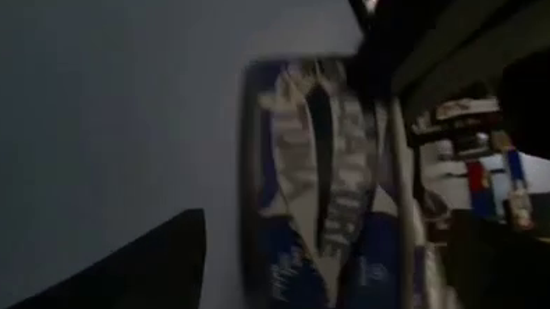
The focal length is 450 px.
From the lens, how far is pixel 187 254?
90 millimetres

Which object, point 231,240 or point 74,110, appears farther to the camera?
point 231,240

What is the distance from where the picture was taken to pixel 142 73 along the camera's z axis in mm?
221

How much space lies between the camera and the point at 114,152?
7.78 inches

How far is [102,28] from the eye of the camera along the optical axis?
202 millimetres

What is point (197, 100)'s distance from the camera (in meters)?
0.257

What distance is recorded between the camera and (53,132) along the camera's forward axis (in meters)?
0.172

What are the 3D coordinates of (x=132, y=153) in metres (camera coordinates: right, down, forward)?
(-0.064, 0.000, 0.207)

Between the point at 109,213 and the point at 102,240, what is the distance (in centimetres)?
1.1

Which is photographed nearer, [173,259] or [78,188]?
[173,259]

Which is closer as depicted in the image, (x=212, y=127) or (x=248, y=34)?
(x=212, y=127)

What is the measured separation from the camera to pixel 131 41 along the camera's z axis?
0.712 feet

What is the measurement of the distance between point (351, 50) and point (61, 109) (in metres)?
0.428

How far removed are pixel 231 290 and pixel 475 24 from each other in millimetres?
204

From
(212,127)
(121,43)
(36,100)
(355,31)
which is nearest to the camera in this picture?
(36,100)

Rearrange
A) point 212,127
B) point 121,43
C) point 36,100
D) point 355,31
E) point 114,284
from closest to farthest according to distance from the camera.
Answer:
point 114,284
point 36,100
point 121,43
point 212,127
point 355,31

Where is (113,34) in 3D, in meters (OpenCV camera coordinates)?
(-0.074, -0.055, 0.208)

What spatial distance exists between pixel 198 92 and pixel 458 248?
7.45 inches

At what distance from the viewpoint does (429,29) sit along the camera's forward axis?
0.305ft

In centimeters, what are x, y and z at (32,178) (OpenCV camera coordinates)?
(-8.6, 0.9, 16.1)

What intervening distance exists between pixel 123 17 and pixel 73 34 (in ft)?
0.111

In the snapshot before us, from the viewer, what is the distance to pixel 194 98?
0.835ft

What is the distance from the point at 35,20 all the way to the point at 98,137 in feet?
0.166
